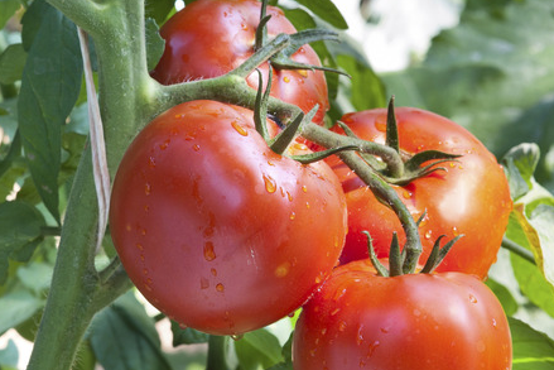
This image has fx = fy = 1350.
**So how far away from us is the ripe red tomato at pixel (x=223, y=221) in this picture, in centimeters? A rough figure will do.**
about 41 centimeters

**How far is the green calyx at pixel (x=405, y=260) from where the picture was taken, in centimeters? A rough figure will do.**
about 44 centimeters

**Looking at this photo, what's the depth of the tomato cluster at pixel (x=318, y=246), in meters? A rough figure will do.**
about 0.42 meters

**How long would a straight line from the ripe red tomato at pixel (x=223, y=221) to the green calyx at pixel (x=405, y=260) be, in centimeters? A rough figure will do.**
about 7 centimeters

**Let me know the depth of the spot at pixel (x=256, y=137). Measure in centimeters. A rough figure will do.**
about 42 centimeters

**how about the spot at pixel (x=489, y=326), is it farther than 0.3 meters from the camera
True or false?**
true

